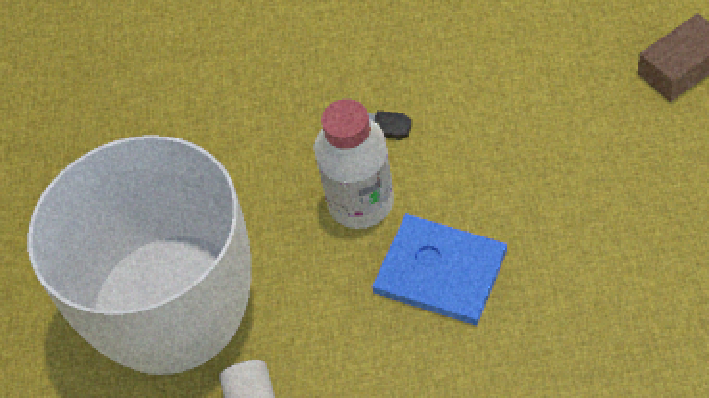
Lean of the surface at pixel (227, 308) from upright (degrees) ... 6
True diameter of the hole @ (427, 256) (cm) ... 1.7
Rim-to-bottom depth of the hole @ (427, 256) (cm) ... 0.4
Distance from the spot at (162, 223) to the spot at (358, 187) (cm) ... 13.7
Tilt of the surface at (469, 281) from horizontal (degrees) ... 0
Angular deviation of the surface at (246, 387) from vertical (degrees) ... 89
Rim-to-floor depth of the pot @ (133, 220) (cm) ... 9.8
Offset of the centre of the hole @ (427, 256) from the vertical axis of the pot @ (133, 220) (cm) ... 16.9
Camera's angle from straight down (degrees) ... 34
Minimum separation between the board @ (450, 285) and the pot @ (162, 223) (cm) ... 7.8
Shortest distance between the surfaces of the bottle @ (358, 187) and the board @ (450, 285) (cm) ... 1.4
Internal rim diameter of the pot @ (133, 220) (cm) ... 11.8
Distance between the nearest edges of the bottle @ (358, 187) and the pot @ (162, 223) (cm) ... 6.0
